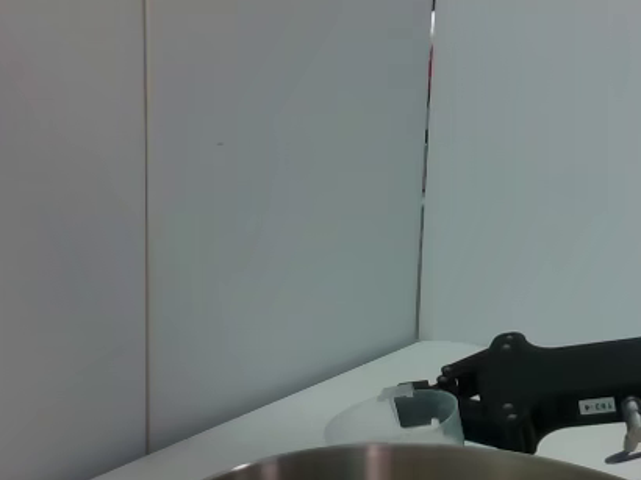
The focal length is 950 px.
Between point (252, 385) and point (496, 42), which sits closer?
point (252, 385)

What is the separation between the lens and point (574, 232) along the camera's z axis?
89.1cm

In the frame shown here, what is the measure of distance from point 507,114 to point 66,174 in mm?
476

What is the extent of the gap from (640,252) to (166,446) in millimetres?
459

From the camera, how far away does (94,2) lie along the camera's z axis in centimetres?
57.9

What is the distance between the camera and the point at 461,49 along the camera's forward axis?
3.039 feet

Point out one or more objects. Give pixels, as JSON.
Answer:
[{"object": "clear grain cup", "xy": [416, 411]}]

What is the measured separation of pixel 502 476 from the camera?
415 millimetres

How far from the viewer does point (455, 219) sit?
953mm

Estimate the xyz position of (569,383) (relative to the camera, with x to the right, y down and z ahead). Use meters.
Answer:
(0.132, 0.076, 0.502)

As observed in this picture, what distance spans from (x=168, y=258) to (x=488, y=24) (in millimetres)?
422

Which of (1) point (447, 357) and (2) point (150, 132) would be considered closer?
(2) point (150, 132)

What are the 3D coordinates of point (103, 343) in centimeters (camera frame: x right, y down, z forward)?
(-14.0, 6.7, 61.7)

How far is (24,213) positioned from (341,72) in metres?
0.34

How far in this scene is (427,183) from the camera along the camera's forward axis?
965 millimetres

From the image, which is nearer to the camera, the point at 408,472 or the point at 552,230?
the point at 408,472

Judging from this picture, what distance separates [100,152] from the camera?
596 millimetres

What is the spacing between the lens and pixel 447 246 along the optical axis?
37.84 inches
